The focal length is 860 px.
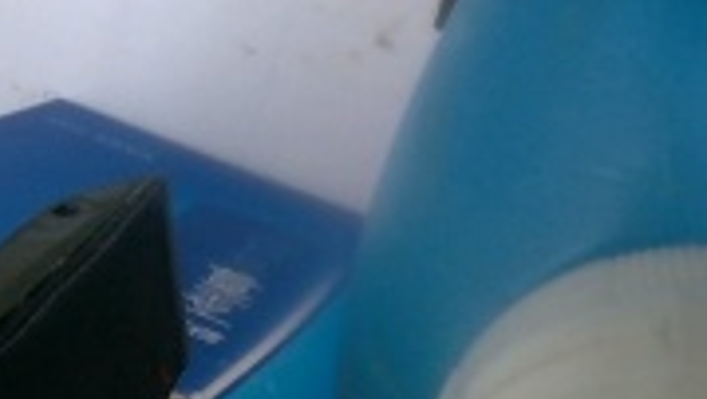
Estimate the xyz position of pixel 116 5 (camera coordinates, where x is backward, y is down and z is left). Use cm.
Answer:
(-37.8, -8.3, 9.9)

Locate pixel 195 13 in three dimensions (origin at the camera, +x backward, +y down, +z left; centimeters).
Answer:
(-37.1, -7.9, 6.5)

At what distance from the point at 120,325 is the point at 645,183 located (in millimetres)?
53

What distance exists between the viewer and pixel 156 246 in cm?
9.5

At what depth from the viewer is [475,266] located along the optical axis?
0.071 metres

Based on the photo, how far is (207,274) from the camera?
0.296 m

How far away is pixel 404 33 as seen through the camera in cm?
35.2

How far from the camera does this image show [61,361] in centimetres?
7.8

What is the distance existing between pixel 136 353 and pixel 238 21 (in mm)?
291

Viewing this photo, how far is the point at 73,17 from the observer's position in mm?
385

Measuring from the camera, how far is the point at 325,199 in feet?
1.258

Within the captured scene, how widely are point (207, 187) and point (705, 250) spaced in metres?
0.309

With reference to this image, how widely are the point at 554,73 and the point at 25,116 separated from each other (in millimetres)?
334

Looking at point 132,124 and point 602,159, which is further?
point 132,124

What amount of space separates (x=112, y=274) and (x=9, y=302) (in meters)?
0.013

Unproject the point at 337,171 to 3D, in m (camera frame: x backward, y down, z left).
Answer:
(-0.379, -0.012, 0.005)

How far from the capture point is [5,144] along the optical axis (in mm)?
339

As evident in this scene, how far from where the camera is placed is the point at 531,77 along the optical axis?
0.069 m
